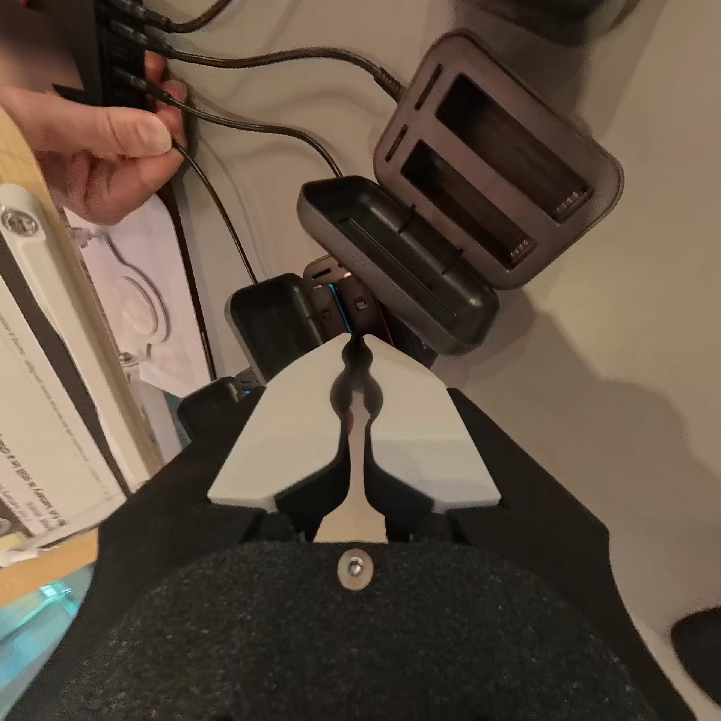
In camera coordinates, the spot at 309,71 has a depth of 6.2 inches.
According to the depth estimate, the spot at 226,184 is 8.3 inches from the camera.
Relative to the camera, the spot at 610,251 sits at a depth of 5.2 inches.
